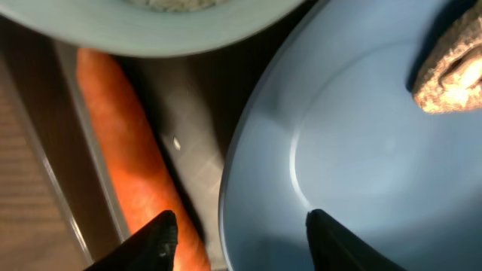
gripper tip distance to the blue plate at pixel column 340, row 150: 7.5cm
